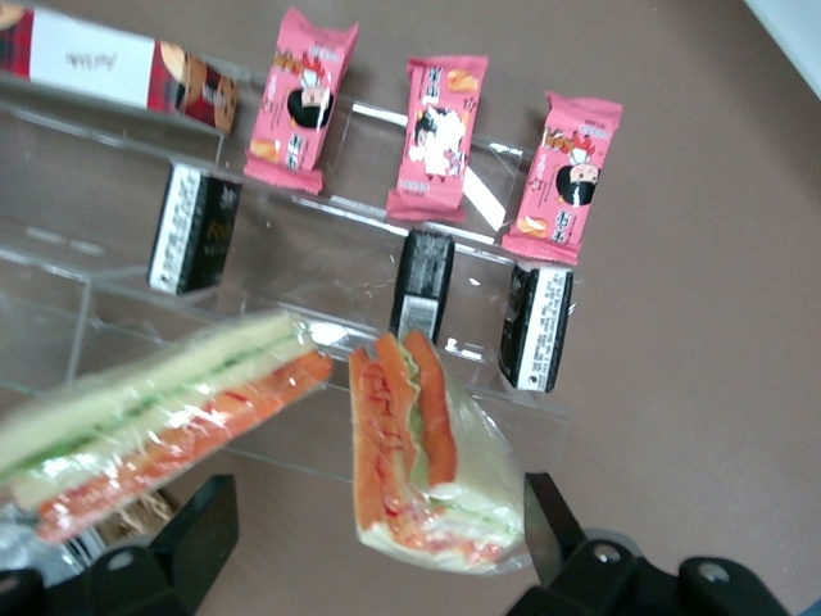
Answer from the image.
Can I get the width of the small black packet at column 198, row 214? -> Around 47 millimetres across.
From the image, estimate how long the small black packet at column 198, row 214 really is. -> Best guess, 72 millimetres.
